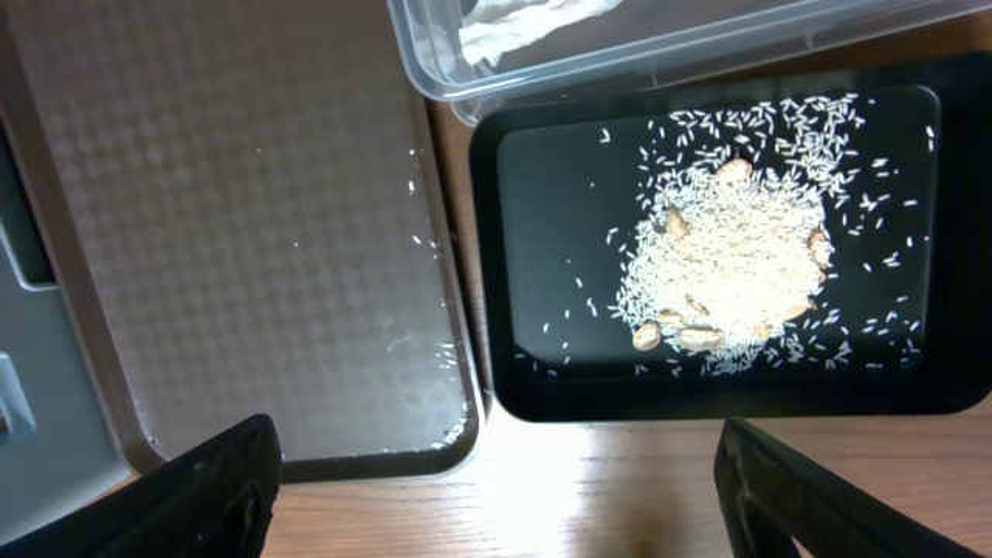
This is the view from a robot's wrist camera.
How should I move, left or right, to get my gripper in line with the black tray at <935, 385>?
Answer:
right
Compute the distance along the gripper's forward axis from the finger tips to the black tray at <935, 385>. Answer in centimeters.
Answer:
around 17.1 cm
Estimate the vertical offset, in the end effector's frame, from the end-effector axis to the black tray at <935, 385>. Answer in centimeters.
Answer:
down 10.9 cm
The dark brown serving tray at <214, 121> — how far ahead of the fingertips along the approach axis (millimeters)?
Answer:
around 278 mm
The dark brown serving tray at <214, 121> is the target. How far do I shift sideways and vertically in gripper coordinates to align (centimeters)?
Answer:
left 18.9 cm; up 2.6 cm
